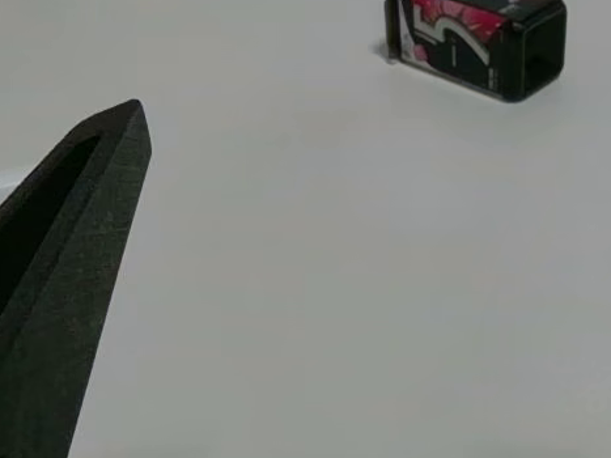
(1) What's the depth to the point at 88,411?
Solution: 274mm
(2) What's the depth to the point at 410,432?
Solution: 253mm
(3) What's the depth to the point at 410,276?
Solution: 305mm
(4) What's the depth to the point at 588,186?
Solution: 334mm
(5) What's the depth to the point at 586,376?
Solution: 260mm
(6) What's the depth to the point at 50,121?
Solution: 423mm
